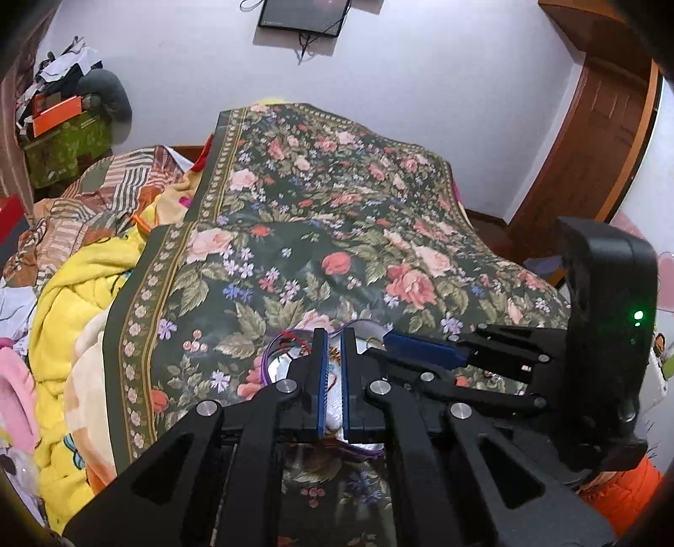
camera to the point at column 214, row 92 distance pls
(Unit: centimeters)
98.9 cm, roughly.
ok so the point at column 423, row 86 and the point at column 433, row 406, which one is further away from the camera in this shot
That's the point at column 423, row 86.
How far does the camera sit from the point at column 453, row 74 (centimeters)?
Roughly 109.5 cm from the viewpoint.
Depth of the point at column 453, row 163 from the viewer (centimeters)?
I'd estimate 158.8 cm.
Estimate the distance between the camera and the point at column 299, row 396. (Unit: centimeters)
I'd estimate 7.8 cm.
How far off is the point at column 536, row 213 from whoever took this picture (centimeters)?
The camera is 162.9 cm from the point at column 536, row 213.
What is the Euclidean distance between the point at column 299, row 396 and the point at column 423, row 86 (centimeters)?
Roughly 163.0 cm.
